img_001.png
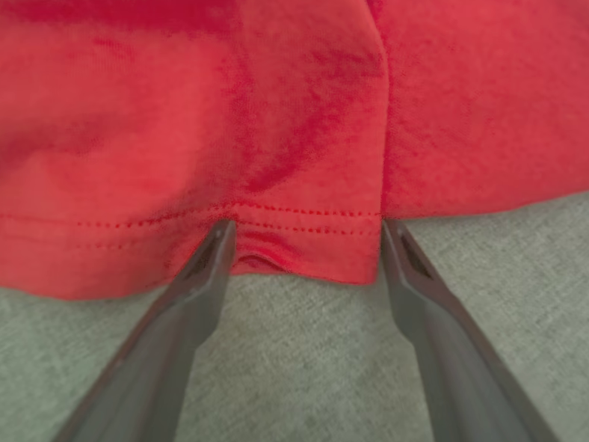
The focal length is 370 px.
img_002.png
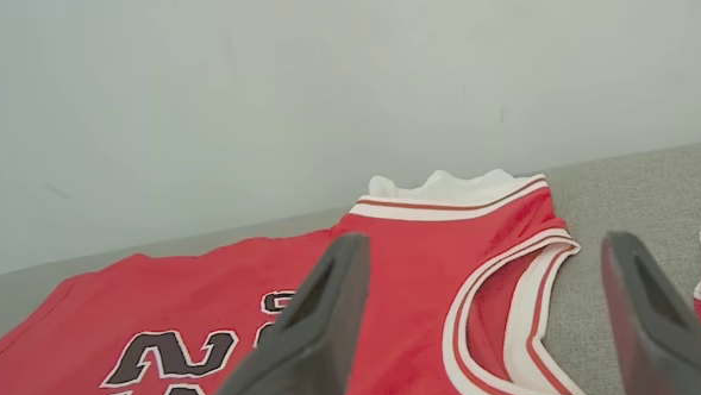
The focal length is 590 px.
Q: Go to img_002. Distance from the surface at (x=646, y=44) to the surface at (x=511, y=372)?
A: 0.383 m.
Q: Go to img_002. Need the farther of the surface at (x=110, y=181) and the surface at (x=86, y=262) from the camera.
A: The surface at (x=110, y=181).
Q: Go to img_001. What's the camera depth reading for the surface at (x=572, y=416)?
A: 0.094 m.
